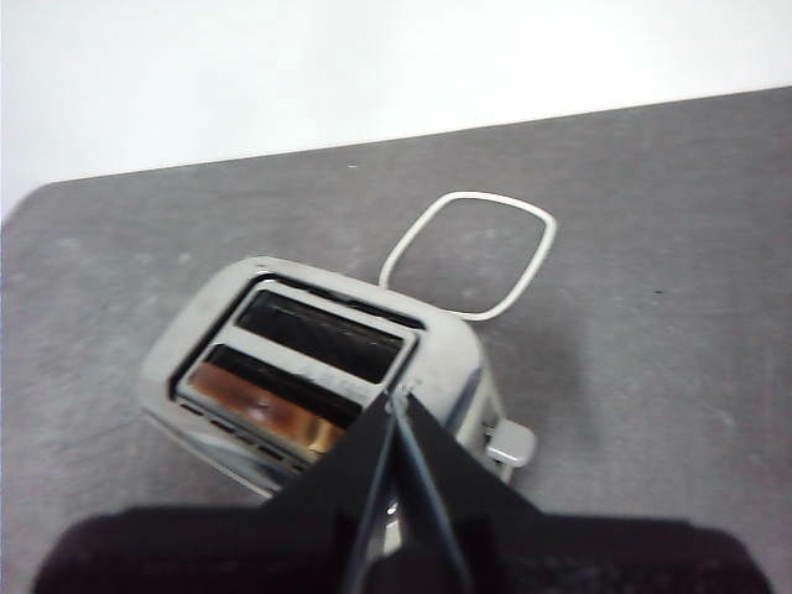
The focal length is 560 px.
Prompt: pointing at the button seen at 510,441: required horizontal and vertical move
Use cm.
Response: The offset is 6.9 cm to the right and 15.0 cm down.

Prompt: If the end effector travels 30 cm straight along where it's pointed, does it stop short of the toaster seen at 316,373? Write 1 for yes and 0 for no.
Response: 0

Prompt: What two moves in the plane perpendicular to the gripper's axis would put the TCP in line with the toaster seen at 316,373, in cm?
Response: The in-plane displacement from the gripper axis to the toaster seen at 316,373 amounts to 5.9 cm to the left and 11.1 cm down.

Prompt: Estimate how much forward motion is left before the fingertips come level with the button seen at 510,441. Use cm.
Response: 19.2 cm.

